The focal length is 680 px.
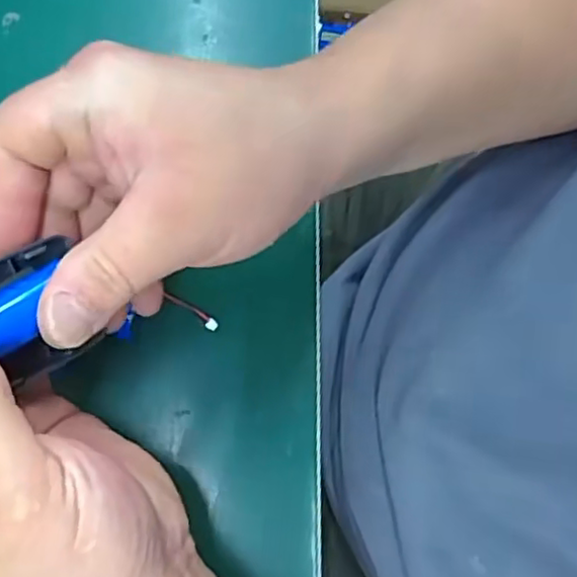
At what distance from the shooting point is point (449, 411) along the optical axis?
293 mm

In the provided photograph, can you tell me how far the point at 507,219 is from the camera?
318 mm

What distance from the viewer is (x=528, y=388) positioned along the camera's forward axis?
0.275m

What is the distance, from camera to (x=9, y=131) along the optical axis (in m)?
0.194

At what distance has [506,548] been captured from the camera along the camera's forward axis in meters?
0.279

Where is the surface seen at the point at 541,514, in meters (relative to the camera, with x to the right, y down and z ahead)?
(0.085, 0.080, 0.259)

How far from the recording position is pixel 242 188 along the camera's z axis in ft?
0.651

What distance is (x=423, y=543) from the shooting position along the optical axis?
0.322m

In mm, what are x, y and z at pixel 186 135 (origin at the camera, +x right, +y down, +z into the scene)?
(-31, -44, 193)

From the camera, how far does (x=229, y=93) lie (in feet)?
0.651

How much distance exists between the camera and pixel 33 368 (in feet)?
0.684

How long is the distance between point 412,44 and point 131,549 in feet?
0.591

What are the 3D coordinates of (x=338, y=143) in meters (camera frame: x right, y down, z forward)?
(0.013, -0.046, 0.223)
